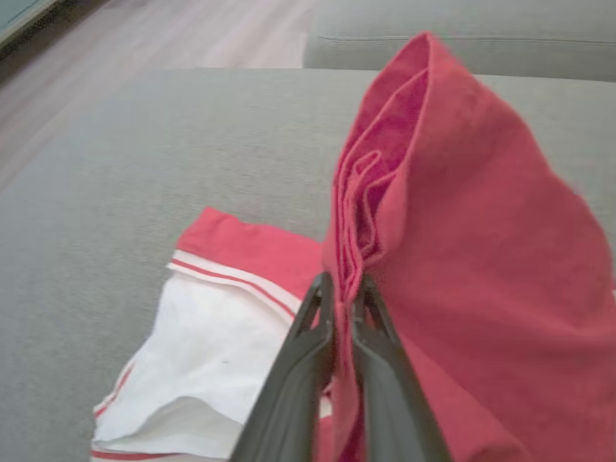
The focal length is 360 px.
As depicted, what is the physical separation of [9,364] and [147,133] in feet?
0.87

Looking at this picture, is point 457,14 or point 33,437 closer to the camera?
point 33,437

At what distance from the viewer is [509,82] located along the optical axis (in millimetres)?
338

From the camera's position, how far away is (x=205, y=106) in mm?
440

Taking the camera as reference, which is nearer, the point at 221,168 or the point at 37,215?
the point at 221,168

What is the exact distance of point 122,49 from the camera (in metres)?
1.63

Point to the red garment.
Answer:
(493,253)

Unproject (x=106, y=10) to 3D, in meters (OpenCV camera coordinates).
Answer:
(-1.030, -1.130, 1.985)

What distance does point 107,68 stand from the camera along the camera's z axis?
1.56 metres

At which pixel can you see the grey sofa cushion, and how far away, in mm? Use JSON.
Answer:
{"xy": [88, 180], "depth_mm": 413}

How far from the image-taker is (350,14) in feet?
1.79

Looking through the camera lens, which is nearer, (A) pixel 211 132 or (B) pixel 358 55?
(A) pixel 211 132

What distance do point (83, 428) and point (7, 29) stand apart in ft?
7.03

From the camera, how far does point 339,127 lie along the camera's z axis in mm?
344

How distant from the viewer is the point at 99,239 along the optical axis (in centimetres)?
34.6

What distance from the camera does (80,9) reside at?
6.948ft

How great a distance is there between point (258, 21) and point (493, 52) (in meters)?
1.23

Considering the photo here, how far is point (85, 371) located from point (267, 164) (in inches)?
8.56

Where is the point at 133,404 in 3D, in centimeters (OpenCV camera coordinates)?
(-10.7, 10.7, 22.5)
